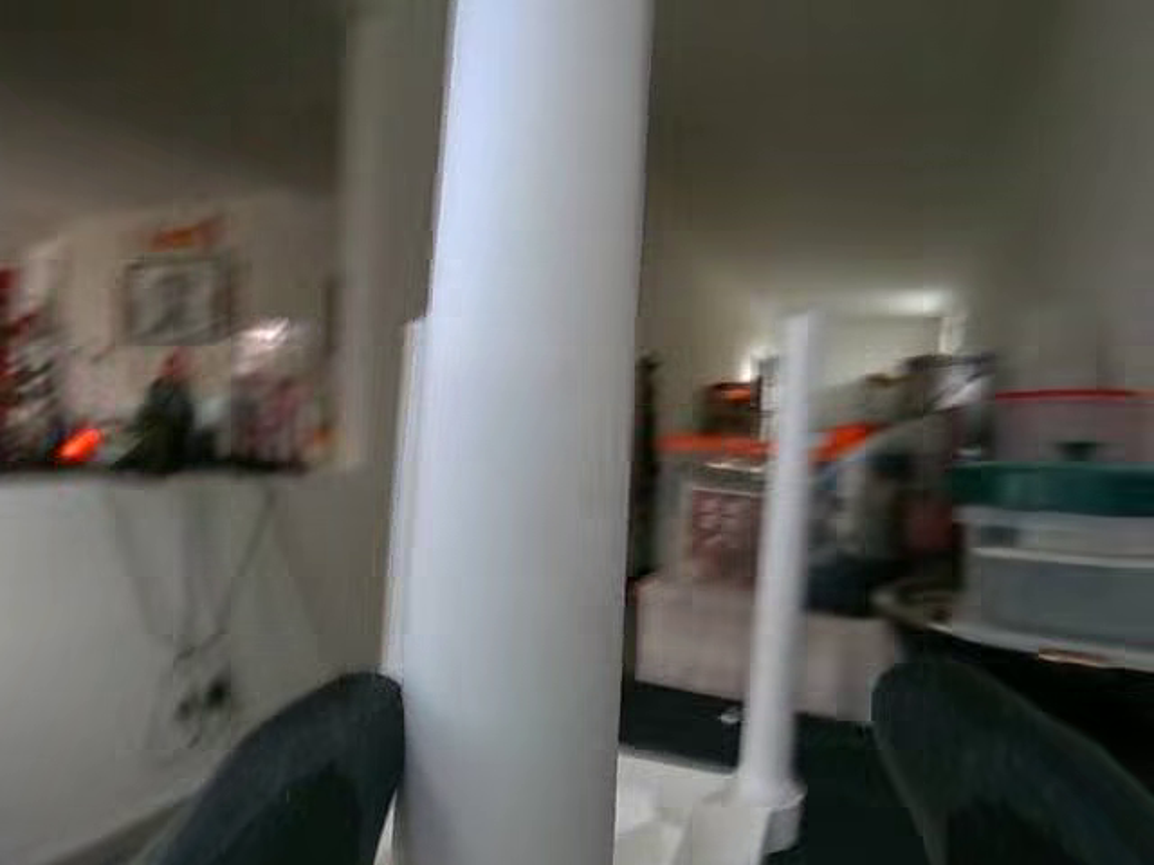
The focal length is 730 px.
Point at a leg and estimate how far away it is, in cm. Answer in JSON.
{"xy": [523, 435], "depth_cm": 8.4}
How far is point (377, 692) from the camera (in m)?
0.086
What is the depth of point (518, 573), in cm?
8.4
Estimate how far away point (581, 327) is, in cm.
8.5
